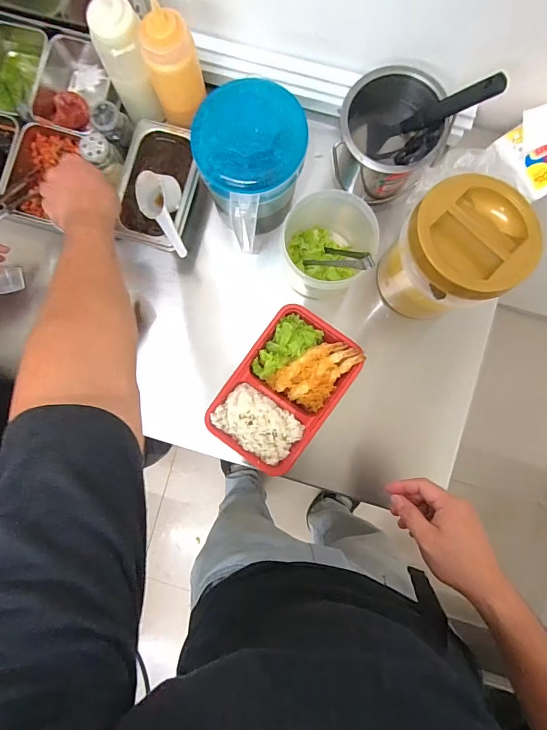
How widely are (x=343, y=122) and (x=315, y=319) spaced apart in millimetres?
247

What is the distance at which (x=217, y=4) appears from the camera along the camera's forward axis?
56.6 centimetres

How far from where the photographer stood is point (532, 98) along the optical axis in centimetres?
59.4

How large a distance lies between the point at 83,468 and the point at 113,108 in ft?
1.690

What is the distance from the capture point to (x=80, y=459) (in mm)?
237

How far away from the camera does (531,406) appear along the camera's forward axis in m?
1.512

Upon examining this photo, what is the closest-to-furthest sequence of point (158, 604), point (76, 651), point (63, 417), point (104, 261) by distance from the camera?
point (76, 651) → point (63, 417) → point (104, 261) → point (158, 604)

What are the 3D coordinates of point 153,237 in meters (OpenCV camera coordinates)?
(-0.168, -0.177, 0.569)

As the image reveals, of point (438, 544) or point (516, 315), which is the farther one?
point (516, 315)

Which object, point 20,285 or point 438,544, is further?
point 20,285

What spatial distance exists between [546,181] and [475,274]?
0.210m

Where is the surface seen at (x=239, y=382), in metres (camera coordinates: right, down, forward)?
(-0.050, 0.026, 0.588)

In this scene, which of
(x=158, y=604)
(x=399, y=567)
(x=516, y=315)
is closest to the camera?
(x=399, y=567)

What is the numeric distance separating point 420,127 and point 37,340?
0.527m

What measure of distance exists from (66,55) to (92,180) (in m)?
0.327

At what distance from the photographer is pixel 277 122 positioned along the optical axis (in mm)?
476

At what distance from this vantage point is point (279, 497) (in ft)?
4.230

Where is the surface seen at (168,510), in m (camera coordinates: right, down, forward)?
(-0.363, 0.500, 1.393)

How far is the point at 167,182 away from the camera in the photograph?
1.830 feet

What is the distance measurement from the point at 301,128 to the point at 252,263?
0.267 meters

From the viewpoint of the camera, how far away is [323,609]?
0.455 meters

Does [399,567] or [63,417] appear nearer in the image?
[63,417]

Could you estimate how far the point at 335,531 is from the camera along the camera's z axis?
3.226 feet
